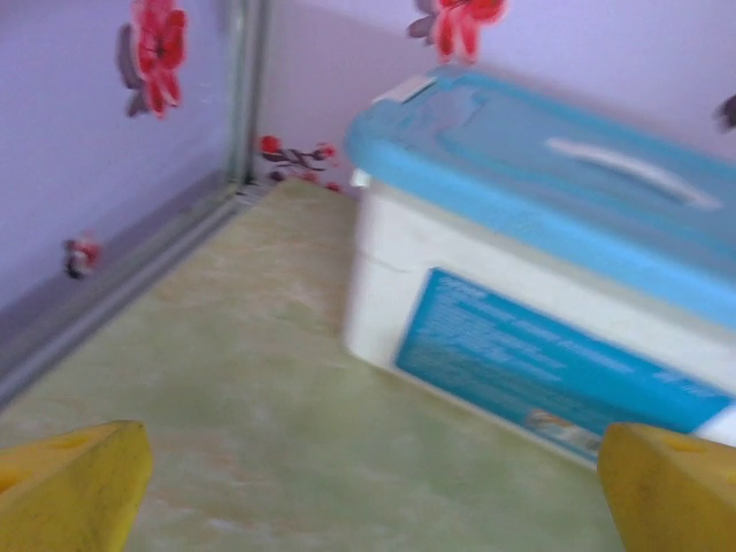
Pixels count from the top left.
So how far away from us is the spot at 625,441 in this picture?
0.086 m
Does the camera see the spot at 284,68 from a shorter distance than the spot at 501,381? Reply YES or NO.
NO
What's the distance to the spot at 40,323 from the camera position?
0.333 m
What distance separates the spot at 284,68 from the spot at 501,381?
0.398 m
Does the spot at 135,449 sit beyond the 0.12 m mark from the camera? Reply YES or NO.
NO
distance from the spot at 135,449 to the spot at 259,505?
0.192 m
